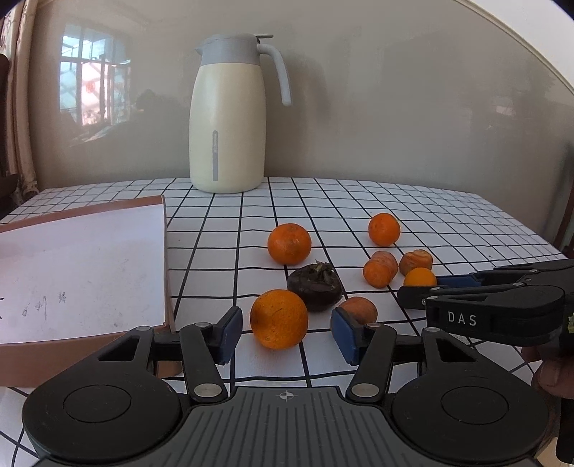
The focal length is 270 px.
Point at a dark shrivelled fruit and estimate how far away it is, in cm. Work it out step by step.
Position in the image: (316, 285)
Edge pixels: (304, 266), (327, 308)
Size in pixels = sqrt((327 - 304)^2 + (308 - 266)^2) = 48 px
Real size: about 3.8 cm
Depth = focal length * real size / size in pixels = 270 * 3.8 / 48 = 21.4 cm
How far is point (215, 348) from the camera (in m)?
0.10
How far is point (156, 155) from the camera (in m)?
0.51
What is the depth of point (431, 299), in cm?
14.1
